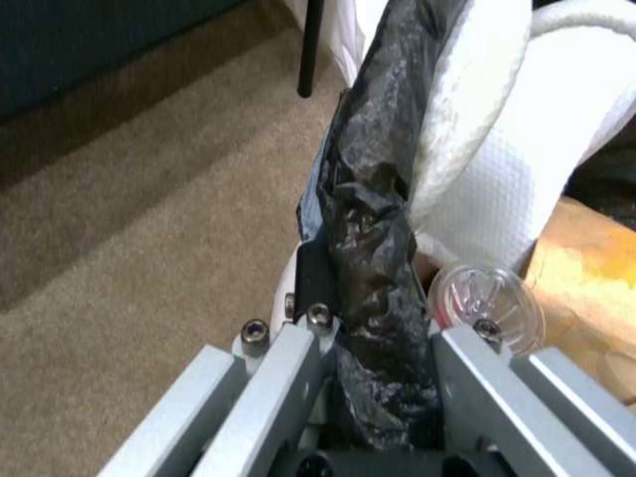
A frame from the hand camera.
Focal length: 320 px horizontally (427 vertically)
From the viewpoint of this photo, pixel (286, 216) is 474 mm away.
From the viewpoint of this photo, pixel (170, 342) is 382 mm away.
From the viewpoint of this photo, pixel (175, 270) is 414 mm away.
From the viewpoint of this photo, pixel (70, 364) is 356 mm away.
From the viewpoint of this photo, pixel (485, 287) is 174 mm away.
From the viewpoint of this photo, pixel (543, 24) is 140 mm away.
